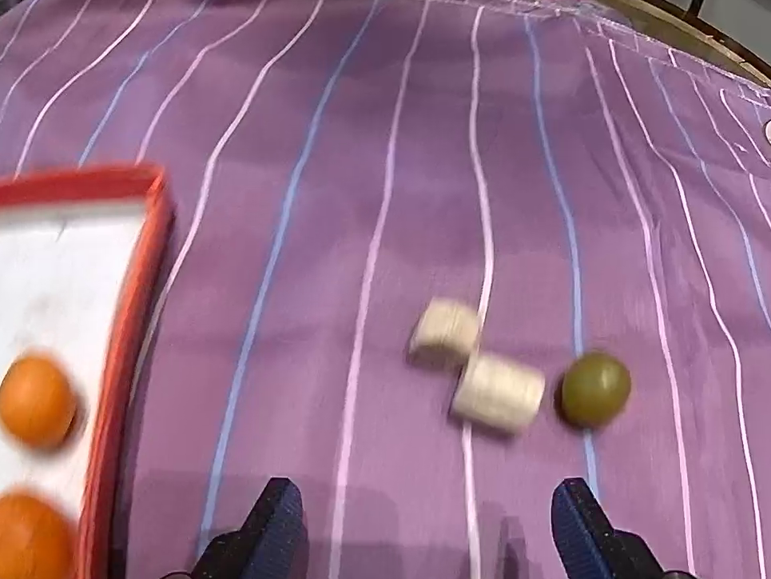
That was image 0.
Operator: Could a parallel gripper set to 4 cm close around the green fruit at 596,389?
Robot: Yes
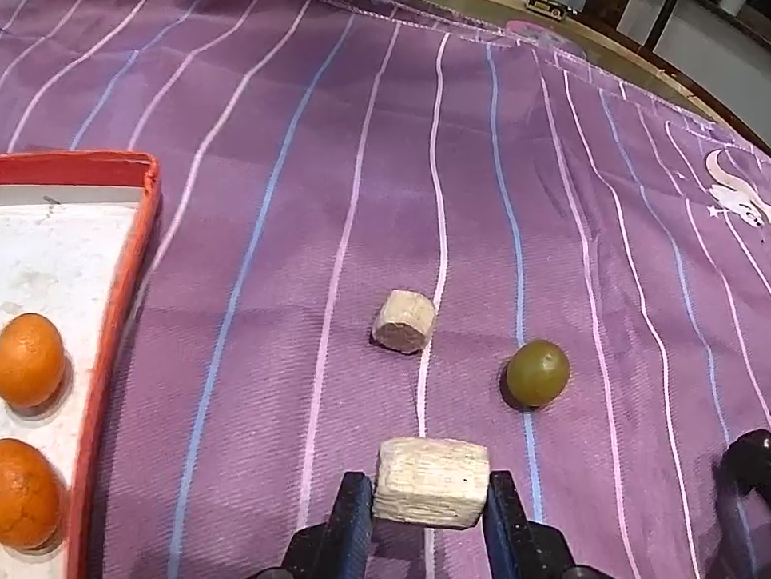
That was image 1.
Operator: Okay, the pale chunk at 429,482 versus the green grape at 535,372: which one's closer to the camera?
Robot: The pale chunk
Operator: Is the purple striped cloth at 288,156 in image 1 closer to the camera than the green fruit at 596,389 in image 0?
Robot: No
